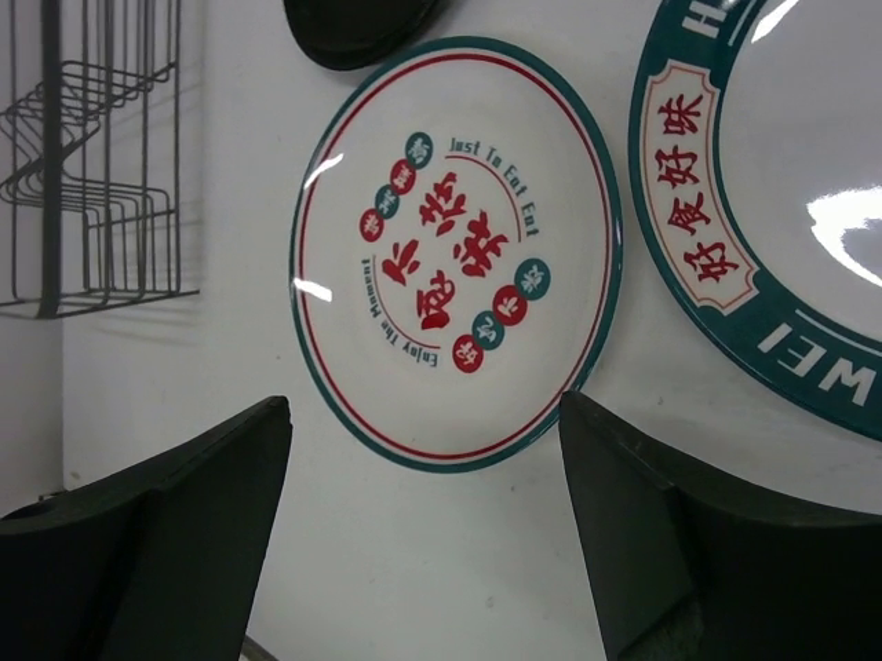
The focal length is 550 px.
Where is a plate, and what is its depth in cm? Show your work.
Pixel: (458, 230)
Opposite edges: (455, 37), (455, 471)
Apparent span = 471 - 37 = 434 px
Physical span ≈ 21.1 cm
Distance from the camera = focal length × physical span / apparent span = 550 × 21.1 / 434 = 26.7 cm
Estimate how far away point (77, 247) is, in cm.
62.4
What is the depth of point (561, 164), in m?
0.23
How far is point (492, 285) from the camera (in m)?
0.26
